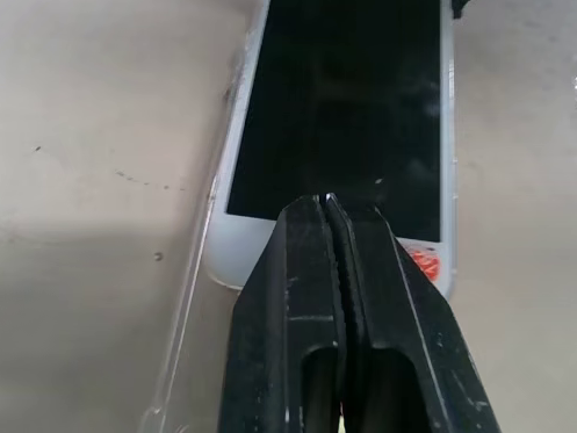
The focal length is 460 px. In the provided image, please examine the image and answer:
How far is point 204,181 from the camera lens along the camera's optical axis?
0.117m

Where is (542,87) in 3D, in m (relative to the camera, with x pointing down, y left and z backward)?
(-0.039, -0.076, -0.136)

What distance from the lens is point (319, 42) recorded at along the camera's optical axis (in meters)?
0.120

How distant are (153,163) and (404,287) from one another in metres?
0.077

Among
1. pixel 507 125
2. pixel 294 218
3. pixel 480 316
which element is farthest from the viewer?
pixel 507 125

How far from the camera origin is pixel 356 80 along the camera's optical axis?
0.116m

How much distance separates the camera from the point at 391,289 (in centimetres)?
6.5

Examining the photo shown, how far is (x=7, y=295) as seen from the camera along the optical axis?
103 millimetres

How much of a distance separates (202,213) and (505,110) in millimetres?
90

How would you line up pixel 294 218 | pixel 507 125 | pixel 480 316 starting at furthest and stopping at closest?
1. pixel 507 125
2. pixel 480 316
3. pixel 294 218

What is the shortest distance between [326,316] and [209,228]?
0.163 ft

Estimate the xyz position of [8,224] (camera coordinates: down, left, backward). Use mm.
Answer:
(2, 68, -111)

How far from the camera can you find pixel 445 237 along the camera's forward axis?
104 millimetres

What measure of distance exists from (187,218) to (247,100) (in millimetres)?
33

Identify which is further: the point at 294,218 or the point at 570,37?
the point at 570,37

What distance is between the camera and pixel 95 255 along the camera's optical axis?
0.108m

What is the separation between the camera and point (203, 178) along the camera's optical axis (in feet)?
0.386

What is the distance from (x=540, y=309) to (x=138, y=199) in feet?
0.323

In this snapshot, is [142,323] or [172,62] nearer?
[142,323]

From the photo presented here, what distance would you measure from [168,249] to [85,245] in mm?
20

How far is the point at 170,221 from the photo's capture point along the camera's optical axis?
0.369ft

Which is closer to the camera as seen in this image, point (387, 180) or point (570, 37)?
point (387, 180)

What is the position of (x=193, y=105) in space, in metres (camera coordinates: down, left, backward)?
(-0.031, 0.026, -0.124)
